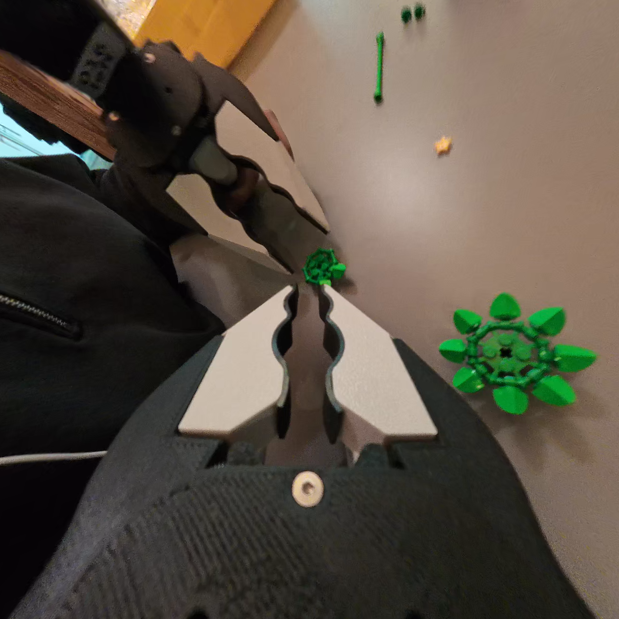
In camera coordinates, the surface at (242, 282) has a depth of 25.0 cm.
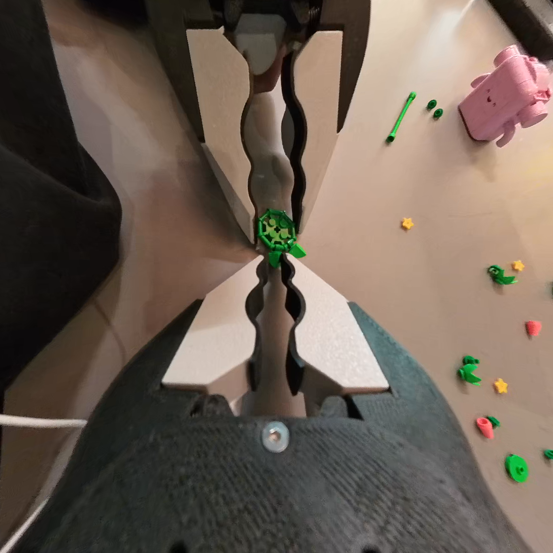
In camera coordinates, the surface at (172, 522) has a depth of 3.9 cm.
